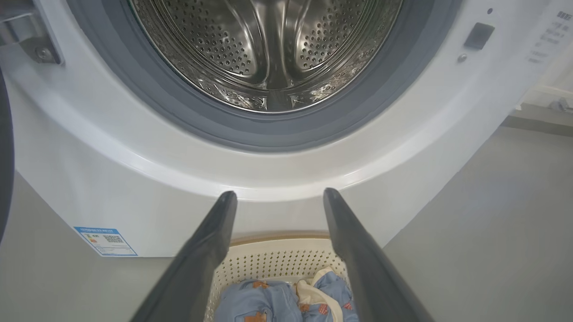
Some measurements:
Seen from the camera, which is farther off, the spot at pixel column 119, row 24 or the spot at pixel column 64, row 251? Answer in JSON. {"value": "spot at pixel column 64, row 251"}
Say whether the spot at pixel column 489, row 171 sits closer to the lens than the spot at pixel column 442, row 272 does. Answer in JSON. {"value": false}
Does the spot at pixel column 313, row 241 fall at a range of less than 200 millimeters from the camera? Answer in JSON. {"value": false}
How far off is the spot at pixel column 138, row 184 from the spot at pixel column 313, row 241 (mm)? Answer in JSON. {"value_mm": 280}
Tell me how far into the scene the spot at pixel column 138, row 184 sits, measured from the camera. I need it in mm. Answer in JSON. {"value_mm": 267}
